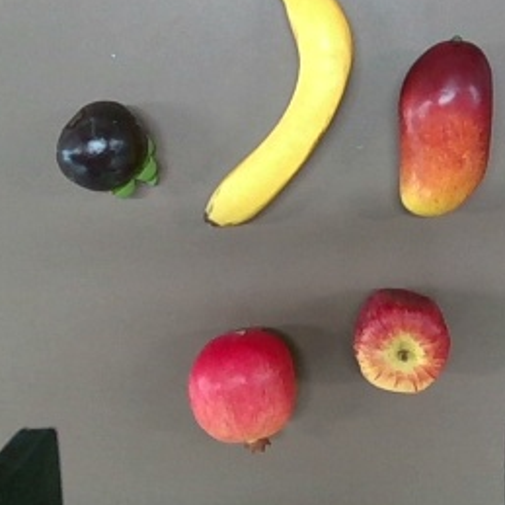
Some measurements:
Q1. If a robot mixed up left and right and fetched what it thought was the right one of the apple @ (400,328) and the yellow banana in this image, which would it bring, the yellow banana or the apple?
A1. The yellow banana.

Q2. Moving from the yellow banana to the apple, does the horizontal pixel coordinate increase?
A2. Yes.

